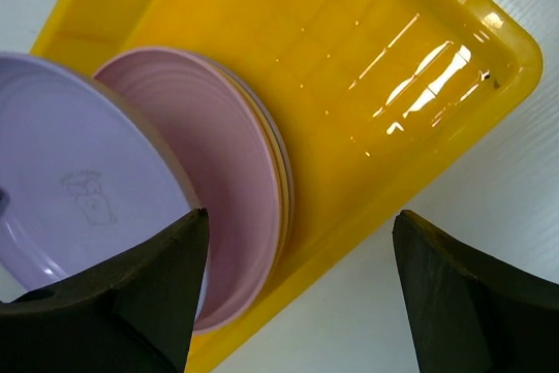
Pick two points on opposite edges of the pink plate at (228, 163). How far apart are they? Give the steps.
Physical size ≈ 15.8 cm
Opposite edges: (164, 47), (260, 292)
Size in the image = √((260 − 164)² + (292 − 47)²) = 263 px
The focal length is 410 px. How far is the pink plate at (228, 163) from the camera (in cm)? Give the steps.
Depth = focal length × physical size ÷ size in the image = 410 × 15.8 ÷ 263 = 24.6 cm
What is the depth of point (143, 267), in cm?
9.1
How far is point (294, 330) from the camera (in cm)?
30.6
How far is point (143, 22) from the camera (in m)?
0.312
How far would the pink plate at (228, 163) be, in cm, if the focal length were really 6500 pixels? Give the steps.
Depth = focal length × physical size ÷ size in the image = 6500 × 15.8 ÷ 263 = 390.5 cm
